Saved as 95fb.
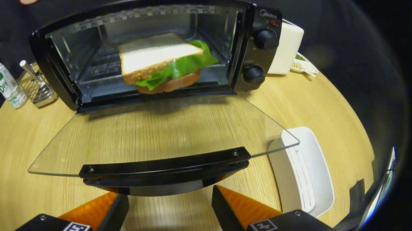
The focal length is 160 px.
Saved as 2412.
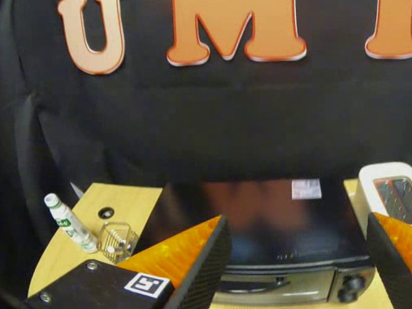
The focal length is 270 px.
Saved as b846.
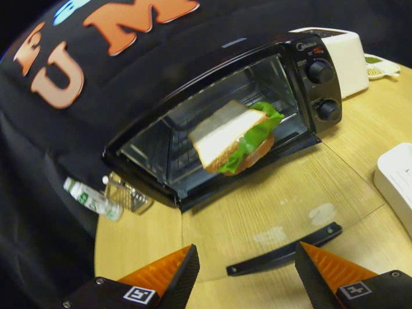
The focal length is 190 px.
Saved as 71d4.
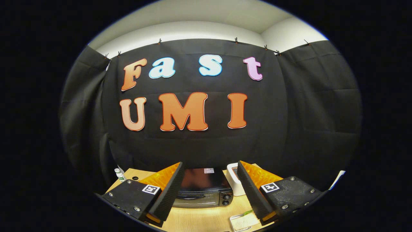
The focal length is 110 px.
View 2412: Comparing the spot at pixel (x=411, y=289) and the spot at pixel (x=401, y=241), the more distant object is the spot at pixel (x=401, y=241).
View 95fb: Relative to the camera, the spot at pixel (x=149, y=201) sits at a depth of 15.9 cm.
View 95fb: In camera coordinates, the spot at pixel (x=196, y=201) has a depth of 16.9 cm.
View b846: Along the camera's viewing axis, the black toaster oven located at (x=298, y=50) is 16.5 cm out.
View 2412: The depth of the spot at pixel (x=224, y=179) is 83.4 cm.
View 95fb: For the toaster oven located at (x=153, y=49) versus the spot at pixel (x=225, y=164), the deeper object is the toaster oven located at (x=153, y=49).
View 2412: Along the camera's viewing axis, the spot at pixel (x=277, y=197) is 39.5 cm out.
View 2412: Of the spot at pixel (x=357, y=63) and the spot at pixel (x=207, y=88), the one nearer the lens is the spot at pixel (x=357, y=63).
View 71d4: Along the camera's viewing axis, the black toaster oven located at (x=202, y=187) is 32.6 cm out.
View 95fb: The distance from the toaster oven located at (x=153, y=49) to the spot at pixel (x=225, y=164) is 18.3 cm.
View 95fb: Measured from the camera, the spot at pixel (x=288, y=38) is 27.4 cm away.
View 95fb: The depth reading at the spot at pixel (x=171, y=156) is 20.5 cm.
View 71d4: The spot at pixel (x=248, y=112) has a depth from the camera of 78.7 cm.
